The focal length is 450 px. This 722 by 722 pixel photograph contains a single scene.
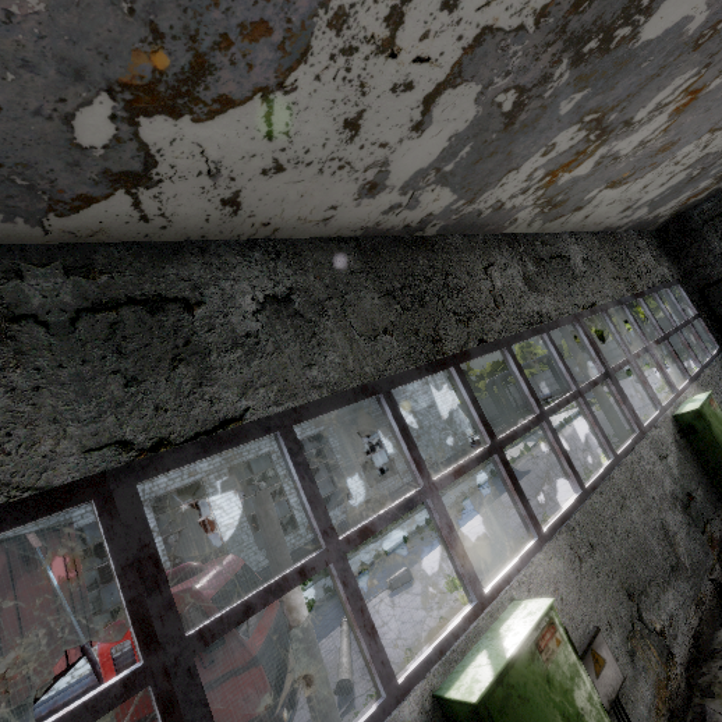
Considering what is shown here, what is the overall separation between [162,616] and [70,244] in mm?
2812

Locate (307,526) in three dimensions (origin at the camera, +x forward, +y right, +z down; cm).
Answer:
(2873, -331, 1035)

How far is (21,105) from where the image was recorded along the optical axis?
2.41 m

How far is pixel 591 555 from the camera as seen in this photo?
18.4ft

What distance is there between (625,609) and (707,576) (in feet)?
8.79

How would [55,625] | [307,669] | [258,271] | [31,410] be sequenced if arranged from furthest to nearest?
[55,625] > [307,669] > [258,271] > [31,410]

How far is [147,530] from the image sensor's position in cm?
314

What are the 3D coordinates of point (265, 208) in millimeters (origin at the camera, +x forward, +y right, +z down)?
(4195, -893, -1450)

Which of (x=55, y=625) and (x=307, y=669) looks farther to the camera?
(x=55, y=625)

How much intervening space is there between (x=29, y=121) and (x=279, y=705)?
8.80 metres

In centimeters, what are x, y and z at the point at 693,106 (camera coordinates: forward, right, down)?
(613, 482, -369)

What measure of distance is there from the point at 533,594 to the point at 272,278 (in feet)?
14.2

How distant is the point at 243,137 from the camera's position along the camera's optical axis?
3.25 metres

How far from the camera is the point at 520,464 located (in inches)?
1000

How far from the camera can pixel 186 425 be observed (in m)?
3.51

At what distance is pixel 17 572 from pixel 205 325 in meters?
8.19

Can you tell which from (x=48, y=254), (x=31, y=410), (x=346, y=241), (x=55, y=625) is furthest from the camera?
(x=55, y=625)

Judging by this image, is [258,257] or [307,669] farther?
[307,669]

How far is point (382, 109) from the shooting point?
11.7ft

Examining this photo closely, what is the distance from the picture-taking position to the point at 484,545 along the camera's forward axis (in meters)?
15.1

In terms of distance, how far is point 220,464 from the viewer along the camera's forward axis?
89.5 ft

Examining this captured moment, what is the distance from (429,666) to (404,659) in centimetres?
693

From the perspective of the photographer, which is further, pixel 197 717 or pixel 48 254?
pixel 48 254
